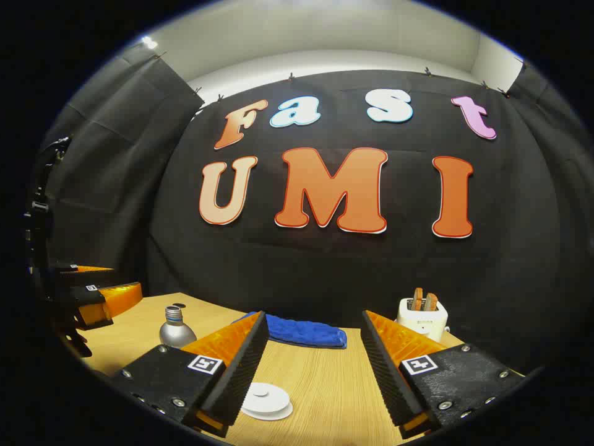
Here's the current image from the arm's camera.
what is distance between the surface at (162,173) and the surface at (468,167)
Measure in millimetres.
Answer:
1464 mm
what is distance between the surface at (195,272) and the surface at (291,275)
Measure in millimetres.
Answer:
457 mm
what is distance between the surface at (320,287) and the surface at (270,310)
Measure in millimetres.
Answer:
221 mm
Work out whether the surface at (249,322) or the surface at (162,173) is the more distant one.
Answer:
the surface at (162,173)
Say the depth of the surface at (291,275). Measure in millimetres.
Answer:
650 mm
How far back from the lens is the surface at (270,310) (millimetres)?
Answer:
657 mm
